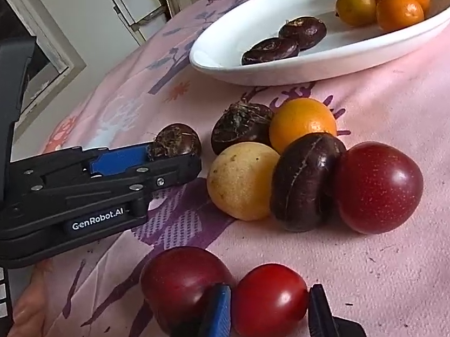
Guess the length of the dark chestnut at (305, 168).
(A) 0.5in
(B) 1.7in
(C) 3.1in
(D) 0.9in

B

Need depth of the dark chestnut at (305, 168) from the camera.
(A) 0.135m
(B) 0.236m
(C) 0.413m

A

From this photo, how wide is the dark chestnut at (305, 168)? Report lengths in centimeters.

2.5cm

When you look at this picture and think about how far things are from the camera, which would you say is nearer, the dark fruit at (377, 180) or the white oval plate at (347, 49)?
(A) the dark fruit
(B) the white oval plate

A

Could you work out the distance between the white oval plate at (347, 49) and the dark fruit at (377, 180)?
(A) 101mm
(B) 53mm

A

